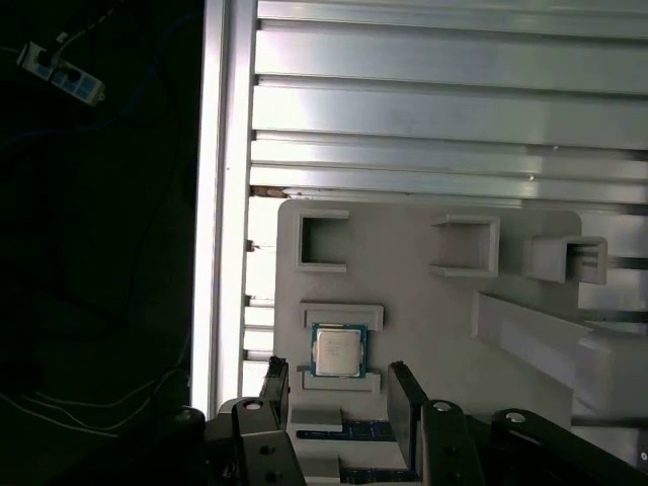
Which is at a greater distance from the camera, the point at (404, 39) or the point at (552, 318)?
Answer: The point at (404, 39).
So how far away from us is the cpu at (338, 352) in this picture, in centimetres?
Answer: 27.3 cm.
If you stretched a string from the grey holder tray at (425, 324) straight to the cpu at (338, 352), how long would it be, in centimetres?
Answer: 6.6 cm.
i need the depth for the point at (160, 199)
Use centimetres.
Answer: 113.1 cm.
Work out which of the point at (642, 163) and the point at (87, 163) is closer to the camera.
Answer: The point at (642, 163).
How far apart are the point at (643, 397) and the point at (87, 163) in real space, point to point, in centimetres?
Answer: 128.5 cm.
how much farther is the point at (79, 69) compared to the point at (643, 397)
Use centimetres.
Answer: 96.6 cm.
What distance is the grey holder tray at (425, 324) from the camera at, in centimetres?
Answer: 28.6 cm.
